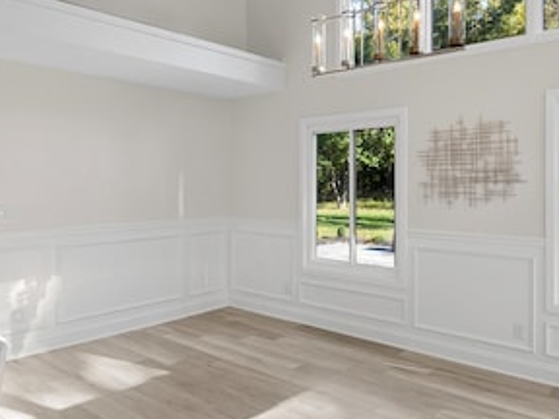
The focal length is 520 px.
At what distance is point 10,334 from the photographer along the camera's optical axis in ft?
15.3

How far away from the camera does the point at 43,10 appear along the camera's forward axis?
3718mm

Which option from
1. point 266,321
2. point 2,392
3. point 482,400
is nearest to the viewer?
point 482,400

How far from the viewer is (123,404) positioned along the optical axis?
3577 millimetres

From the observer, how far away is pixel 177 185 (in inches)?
222

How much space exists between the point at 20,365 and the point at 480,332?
11.8ft

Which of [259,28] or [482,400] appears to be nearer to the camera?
[482,400]

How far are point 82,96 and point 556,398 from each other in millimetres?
4555

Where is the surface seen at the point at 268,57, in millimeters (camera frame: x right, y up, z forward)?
(-72, 1633, 5571)

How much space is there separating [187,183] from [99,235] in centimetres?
103

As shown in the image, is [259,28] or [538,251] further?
[259,28]

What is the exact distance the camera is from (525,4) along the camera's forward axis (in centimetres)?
361

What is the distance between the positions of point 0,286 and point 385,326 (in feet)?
10.4

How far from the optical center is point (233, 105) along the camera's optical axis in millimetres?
5985

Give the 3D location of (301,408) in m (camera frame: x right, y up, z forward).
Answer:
(0.17, -1.25, 3.34)

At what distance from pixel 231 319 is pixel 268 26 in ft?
10.2

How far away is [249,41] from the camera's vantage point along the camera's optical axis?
5.83 m

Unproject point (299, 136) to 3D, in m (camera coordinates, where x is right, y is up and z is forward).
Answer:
(0.24, 0.74, 5.21)

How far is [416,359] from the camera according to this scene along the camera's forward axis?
412 cm

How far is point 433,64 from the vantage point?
160 inches

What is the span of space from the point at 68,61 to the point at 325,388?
3235 mm

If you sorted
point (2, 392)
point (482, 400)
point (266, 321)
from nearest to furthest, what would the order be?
point (482, 400), point (2, 392), point (266, 321)

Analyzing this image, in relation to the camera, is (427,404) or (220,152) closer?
(427,404)
